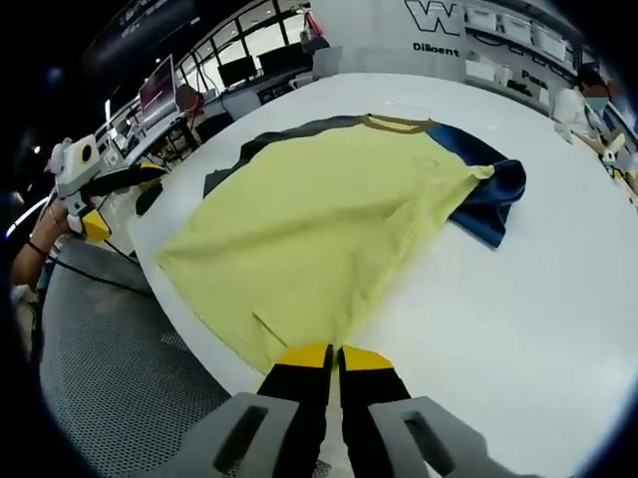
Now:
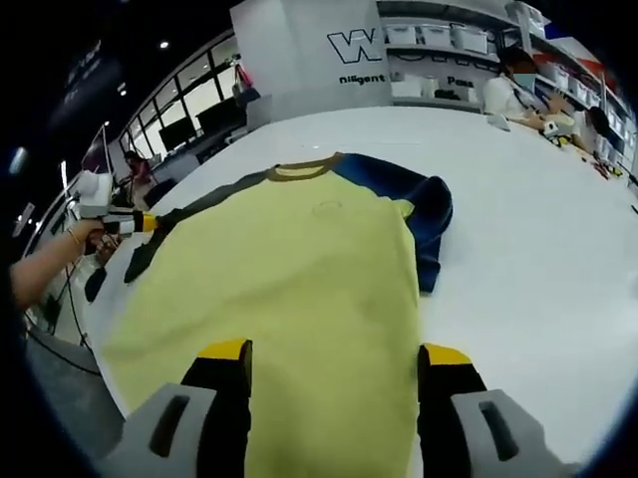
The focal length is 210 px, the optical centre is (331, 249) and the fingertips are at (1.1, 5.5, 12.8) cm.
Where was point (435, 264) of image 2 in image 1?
[502, 227]
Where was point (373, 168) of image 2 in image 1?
[464, 141]
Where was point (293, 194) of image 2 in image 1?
[387, 142]
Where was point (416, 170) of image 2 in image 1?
[499, 151]
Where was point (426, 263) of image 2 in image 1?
[497, 222]
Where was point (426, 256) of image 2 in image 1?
[499, 216]
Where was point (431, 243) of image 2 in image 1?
[502, 206]
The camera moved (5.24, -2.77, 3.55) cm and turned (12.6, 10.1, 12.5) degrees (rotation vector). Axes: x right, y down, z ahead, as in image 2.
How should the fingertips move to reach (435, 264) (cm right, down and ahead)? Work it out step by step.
Match in image 1: (502, 227)
Lens distortion: too large to triangulate
Estimated depth ≈ 14.7 cm
Right of the camera ≈ 7.9 cm
Down from the camera ≈ 1.2 cm
Offset = (right, down, depth) − fingertips = (7.9, 1.2, 14.7) − (1.1, 5.5, 12.8) = (6.8, -4.3, 1.9) cm
Would the fingertips close on that exact spot? no
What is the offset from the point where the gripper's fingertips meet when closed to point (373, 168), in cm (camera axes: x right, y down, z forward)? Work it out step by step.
Match in image 1: (464, 141)
Lens distortion: too large to triangulate
Estimated depth ≈ 26.3 cm
Right of the camera ≈ 5.6 cm
Down from the camera ≈ -10.8 cm
Offset = (right, down, depth) − fingertips = (5.6, -10.8, 26.3) − (1.1, 5.5, 12.8) = (4.5, -16.3, 13.5) cm
Would the fingertips close on that exact spot? no
